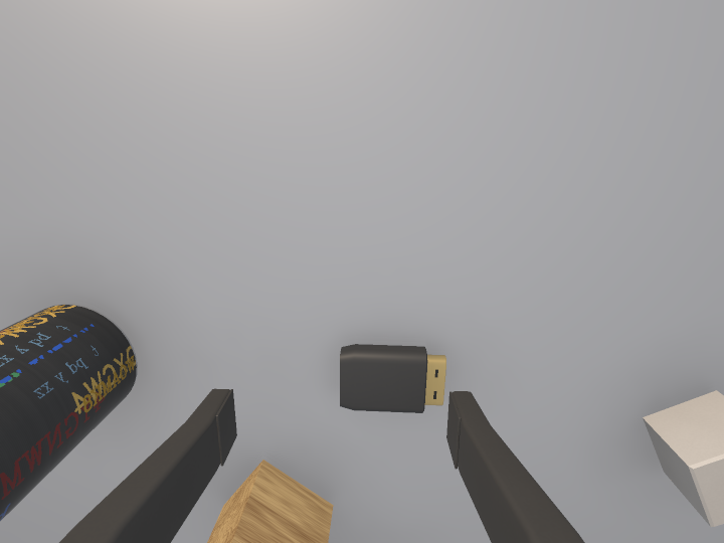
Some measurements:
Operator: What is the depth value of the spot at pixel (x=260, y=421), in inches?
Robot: 8.1 in.
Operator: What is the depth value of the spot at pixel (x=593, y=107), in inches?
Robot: 6.3 in.
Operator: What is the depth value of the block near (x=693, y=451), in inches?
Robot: 6.6 in.
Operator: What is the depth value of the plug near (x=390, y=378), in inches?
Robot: 7.1 in.
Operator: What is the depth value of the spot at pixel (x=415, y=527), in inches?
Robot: 8.6 in.
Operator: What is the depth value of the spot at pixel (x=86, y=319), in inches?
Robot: 7.1 in.
